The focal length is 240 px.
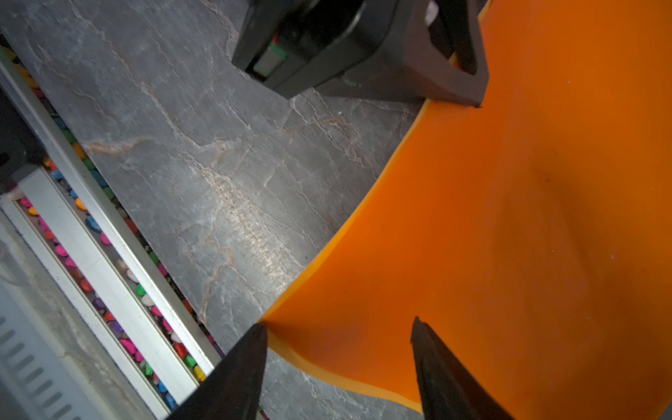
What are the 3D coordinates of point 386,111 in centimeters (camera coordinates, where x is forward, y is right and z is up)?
(17.0, 3.4, 6.1)

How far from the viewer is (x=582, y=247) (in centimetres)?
17.5

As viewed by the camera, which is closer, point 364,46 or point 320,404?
point 364,46

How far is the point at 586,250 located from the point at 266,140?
248 millimetres

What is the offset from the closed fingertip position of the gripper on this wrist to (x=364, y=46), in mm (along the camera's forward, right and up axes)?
(-33, 8, 89)

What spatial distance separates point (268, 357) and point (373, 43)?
19.8 cm

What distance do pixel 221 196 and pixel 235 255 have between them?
0.136ft

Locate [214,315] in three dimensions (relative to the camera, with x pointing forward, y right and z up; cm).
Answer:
(17.5, -9.3, -7.9)

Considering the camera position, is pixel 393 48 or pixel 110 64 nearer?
pixel 393 48

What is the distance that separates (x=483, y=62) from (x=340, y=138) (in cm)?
9.2

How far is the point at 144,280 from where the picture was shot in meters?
0.175

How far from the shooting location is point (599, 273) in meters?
0.176

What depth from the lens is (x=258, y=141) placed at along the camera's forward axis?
17.0cm

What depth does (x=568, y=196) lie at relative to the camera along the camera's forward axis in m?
0.172

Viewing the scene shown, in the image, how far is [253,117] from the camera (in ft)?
0.554

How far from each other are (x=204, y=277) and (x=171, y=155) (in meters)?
0.086

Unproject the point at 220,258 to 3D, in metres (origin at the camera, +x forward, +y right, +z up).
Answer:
(0.173, -0.088, -0.038)

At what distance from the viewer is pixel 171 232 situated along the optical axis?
0.172 m

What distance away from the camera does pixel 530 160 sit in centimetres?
16.9

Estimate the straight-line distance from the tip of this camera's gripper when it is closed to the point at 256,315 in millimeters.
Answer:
106

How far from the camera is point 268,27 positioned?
68mm

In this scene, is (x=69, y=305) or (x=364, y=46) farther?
(x=69, y=305)

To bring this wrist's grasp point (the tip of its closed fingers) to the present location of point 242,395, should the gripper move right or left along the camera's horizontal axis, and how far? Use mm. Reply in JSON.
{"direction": "left", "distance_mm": 31}

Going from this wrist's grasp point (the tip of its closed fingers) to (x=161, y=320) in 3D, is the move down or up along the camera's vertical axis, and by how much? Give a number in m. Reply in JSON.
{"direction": "down", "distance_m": 0.036}

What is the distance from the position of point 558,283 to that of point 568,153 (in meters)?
0.090
